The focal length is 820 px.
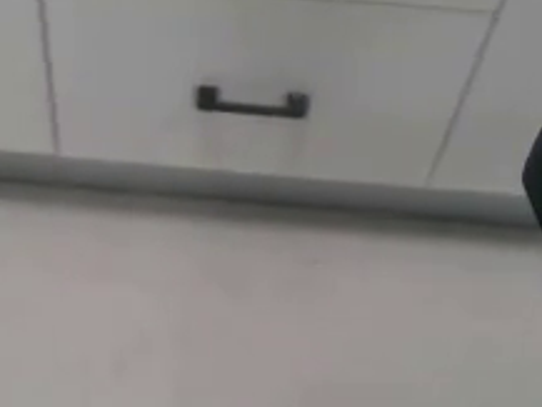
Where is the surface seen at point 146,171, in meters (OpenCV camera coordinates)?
(-0.136, -0.034, 0.882)

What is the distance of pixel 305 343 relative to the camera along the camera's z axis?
836 mm

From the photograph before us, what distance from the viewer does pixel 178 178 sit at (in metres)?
0.895

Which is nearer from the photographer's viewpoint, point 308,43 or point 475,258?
point 308,43

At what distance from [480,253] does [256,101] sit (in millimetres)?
346

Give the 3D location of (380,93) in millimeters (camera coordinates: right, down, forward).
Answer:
(95, -97, 751)

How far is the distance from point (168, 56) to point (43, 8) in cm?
11.4

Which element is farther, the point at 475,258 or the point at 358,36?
the point at 475,258

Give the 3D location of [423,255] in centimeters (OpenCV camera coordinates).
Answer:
(16.4, 5.8, 93.3)

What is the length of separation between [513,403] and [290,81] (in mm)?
385

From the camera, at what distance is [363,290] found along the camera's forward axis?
35.00 inches

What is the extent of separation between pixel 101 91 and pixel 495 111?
0.357 m

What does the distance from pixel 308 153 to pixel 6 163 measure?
33.1 cm

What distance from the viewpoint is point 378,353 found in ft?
2.770

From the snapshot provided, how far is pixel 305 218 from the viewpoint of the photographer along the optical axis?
0.938m

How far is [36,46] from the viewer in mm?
702

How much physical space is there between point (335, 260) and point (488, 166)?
0.190m

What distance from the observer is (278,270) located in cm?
88.6

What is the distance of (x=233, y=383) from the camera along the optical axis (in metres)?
0.794

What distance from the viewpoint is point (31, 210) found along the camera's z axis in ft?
2.886
